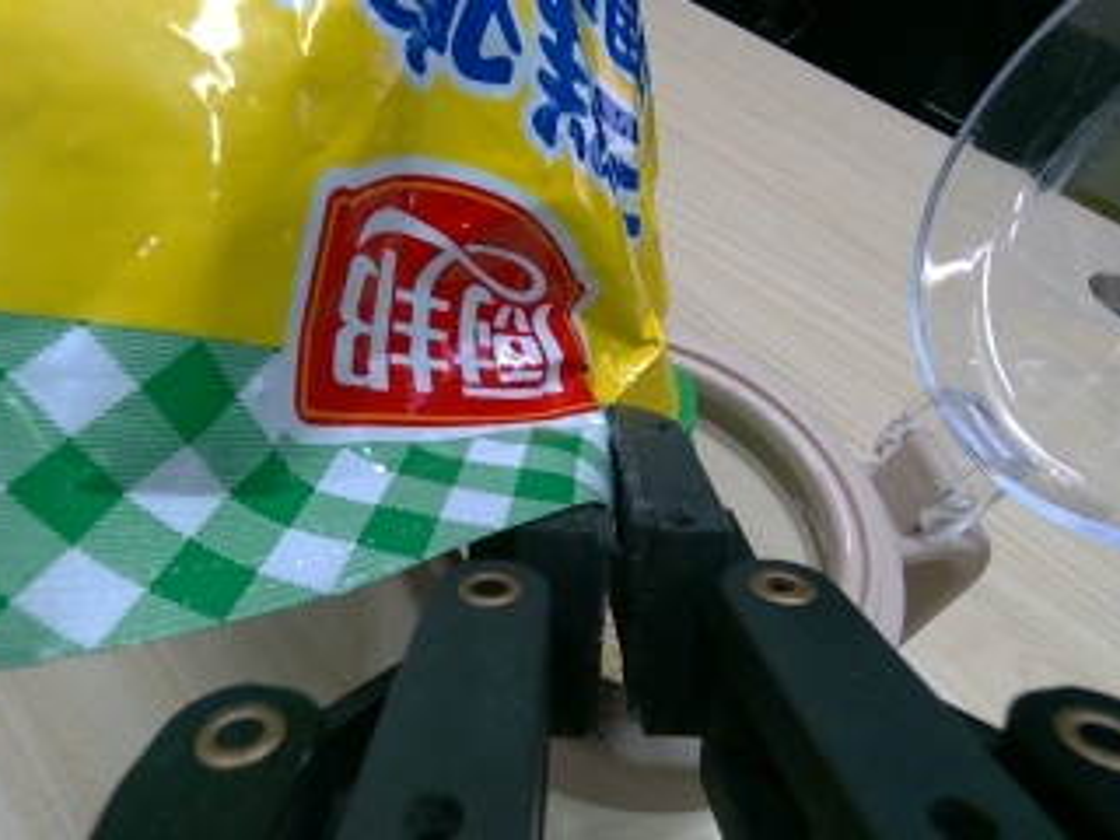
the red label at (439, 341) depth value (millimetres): 83
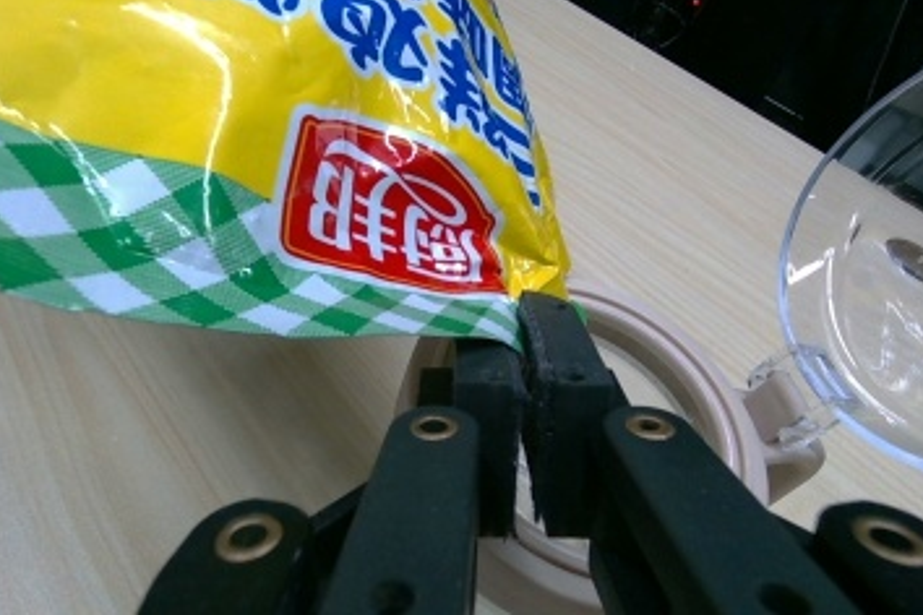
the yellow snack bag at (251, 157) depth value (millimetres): 77
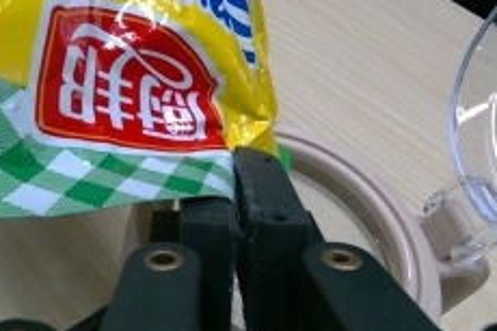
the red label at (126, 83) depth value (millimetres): 85
